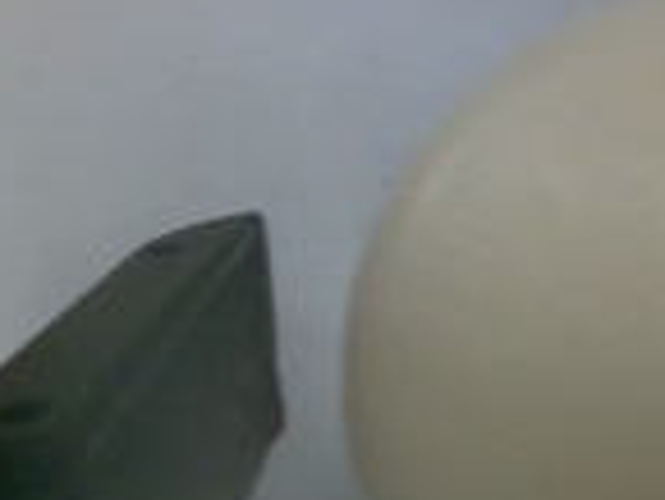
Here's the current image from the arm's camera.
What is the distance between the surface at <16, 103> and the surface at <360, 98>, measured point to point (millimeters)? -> 49
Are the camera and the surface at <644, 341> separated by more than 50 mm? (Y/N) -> Y
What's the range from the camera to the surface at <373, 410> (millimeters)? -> 82
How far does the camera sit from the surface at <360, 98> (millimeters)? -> 129
